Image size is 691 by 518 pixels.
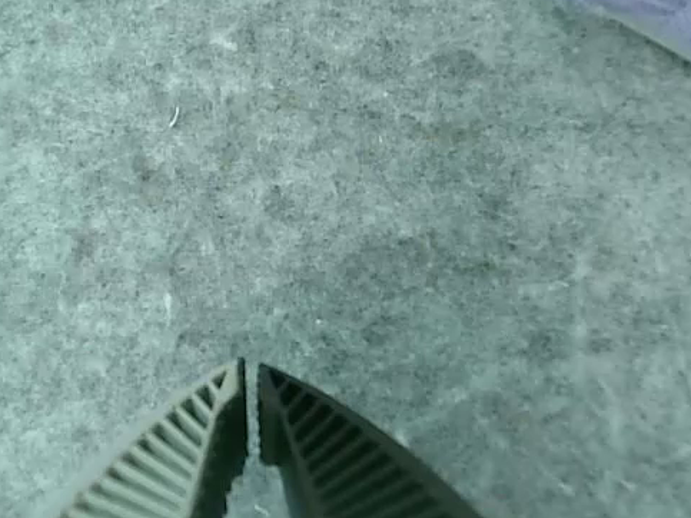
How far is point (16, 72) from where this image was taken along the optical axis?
0.159 m

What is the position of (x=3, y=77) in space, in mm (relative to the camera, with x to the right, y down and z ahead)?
(-86, -46, 159)

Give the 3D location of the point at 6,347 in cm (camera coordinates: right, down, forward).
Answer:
(-7.7, 2.0, 14.3)

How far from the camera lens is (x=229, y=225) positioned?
0.506ft

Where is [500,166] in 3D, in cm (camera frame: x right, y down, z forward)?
(3.8, -2.3, 16.4)

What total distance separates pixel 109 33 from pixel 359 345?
102 millimetres

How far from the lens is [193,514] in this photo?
87 millimetres

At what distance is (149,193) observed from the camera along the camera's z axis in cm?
15.4

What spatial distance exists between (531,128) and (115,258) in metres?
0.108

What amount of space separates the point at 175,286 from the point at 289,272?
0.027 metres

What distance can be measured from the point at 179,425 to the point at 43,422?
0.049 metres

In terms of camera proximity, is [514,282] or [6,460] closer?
[6,460]

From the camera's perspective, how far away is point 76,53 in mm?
162

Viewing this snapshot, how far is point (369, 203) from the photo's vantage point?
0.521ft

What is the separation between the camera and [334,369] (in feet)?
0.485

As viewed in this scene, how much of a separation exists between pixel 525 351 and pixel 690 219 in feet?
0.176

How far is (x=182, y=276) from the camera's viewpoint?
0.492 ft

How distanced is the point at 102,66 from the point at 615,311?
14.0 centimetres

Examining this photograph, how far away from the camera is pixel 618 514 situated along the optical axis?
0.146 m

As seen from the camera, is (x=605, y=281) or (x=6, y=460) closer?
(x=6, y=460)
